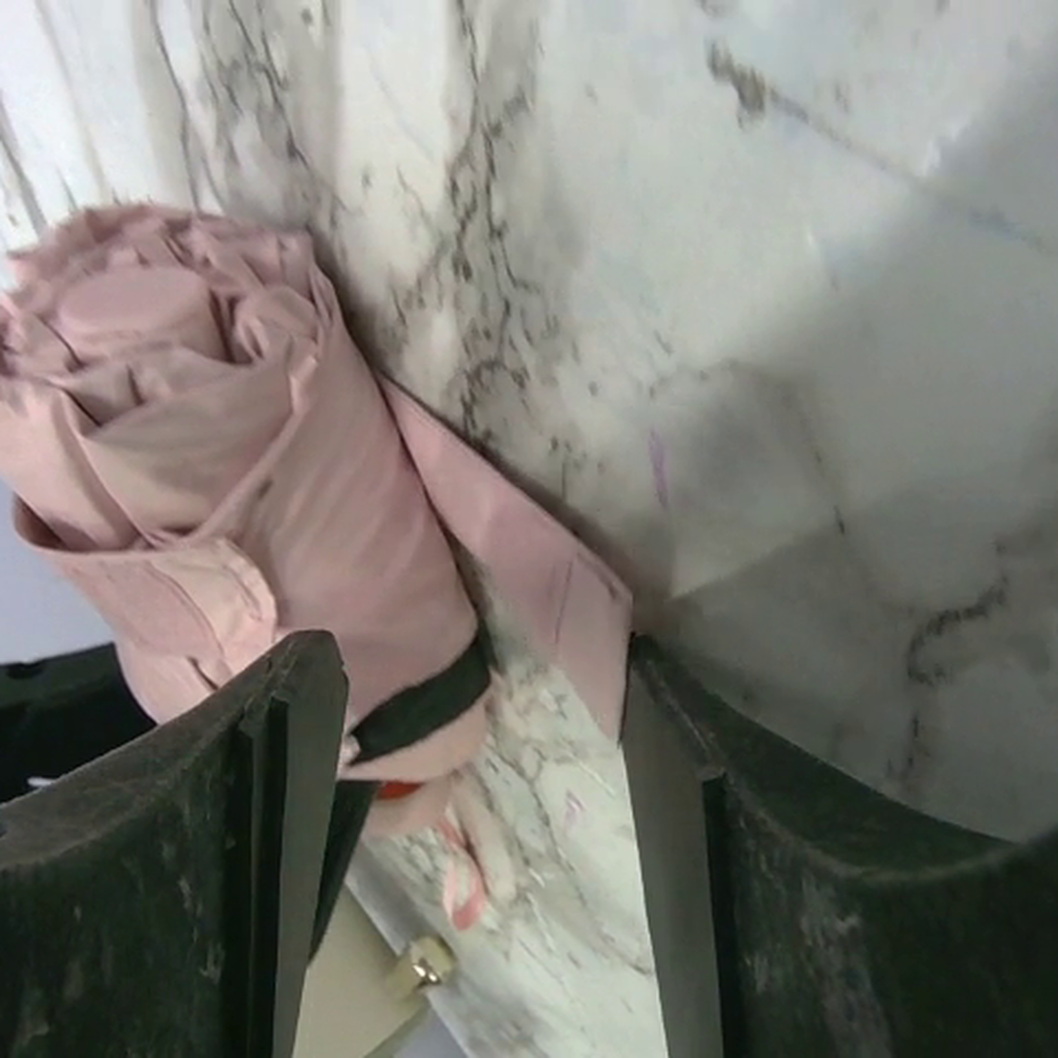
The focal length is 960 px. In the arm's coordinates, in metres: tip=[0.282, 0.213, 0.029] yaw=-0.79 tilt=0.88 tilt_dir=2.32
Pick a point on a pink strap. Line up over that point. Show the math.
Pink strap: pixel (565, 594)
Going straight down, the gripper lands at: (560, 602)
Error right in the image ≈ 0.001 m
Error up in the image ≈ 0.004 m
Image right, in the arm's axes = (cos(yaw), sin(yaw)) = (cos(-0.79), sin(-0.79)) = (0.704, -0.710)
Image up, in the arm's axes = (-sin(yaw), cos(yaw)) = (0.710, 0.704)
Move = error right * image right + error up * image up = 0.001 * (0.704, -0.710) + 0.004 * (0.710, 0.704) = (0.004, 0.002) m
New position = tip + move = (0.282, 0.213) + (0.004, 0.002) = (0.286, 0.215) m
Length of the move = sqrt(0.004^2 + 0.002^2) = 0.004 m
Lined up already (within 0.02 m)? 0.004 < 0.02, so yes
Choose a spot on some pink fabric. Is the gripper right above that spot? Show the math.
Pink fabric: pixel (168, 402)
Going straight down, the gripper lands at: (560, 602)
Error right in the image ≈ -0.047 m
Error up in the image ≈ 0.032 m
Image right, in the arm's axes = (cos(yaw), sin(yaw)) = (cos(-0.79), sin(-0.79)) = (0.704, -0.710)
Image up, in the arm's axes = (-sin(yaw), cos(yaw)) = (0.710, 0.704)
Move = error right * image right + error up * image up = -0.047 * (0.704, -0.710) + 0.032 * (0.710, 0.704) = (-0.010, 0.056) m
New position = tip + move = (0.282, 0.213) + (-0.010, 0.056) = (0.272, 0.269) m
Length of the move = sqrt((-0.010)^2 + 0.056^2) = 0.057 m
Lined up (within 0.02 m)? 0.057 >= 0.02, so no
